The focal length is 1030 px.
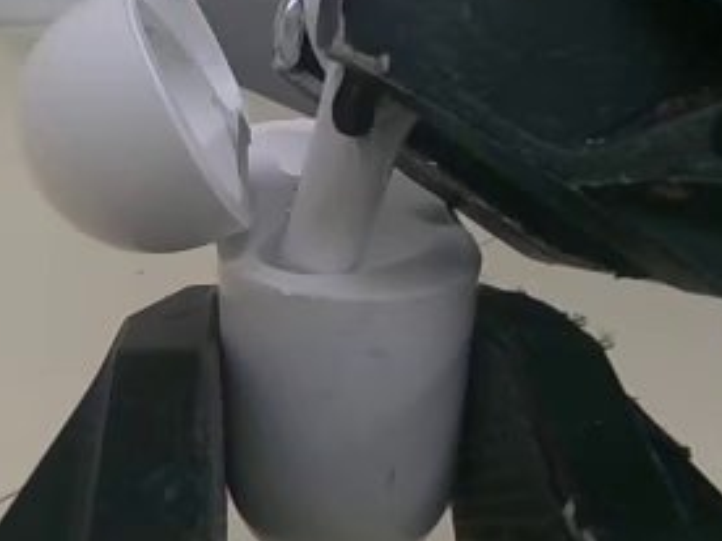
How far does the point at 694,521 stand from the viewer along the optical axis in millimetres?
67

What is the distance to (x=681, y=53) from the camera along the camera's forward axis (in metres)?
0.065

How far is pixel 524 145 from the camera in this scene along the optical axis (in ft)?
0.208

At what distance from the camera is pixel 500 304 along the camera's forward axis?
0.284 ft

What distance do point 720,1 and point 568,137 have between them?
0.012 m

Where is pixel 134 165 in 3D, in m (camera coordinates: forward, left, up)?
(0.074, 0.017, 0.008)

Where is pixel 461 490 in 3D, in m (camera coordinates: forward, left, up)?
(0.086, -0.008, -0.018)

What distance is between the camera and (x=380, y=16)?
65mm

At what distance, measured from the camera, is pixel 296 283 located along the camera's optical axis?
3.00 inches

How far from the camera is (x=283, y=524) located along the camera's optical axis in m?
0.084

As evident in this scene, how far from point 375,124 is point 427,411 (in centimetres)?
2.3

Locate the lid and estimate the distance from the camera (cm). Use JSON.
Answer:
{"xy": [98, 116], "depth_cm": 7.2}

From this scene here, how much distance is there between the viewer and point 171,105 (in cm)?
7.3

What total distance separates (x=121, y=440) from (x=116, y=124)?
2.2cm

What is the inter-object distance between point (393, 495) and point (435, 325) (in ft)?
0.048
